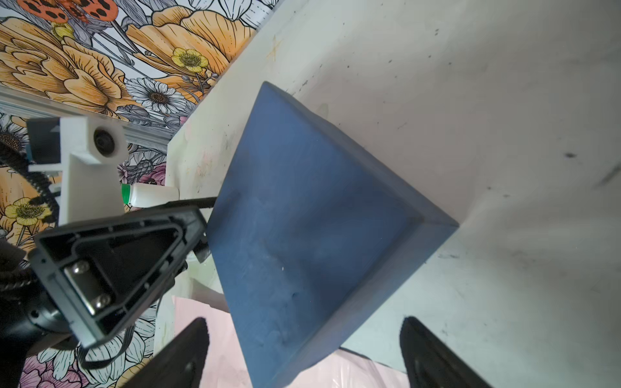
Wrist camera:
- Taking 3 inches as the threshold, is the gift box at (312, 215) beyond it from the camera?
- yes
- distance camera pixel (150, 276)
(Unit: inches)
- 5.0 inches
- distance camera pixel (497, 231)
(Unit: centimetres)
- 11.3 centimetres
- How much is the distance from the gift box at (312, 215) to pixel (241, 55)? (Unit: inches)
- 13.7 inches
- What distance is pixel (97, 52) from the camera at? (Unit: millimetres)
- 393 millimetres
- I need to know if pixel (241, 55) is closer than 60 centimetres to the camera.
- yes
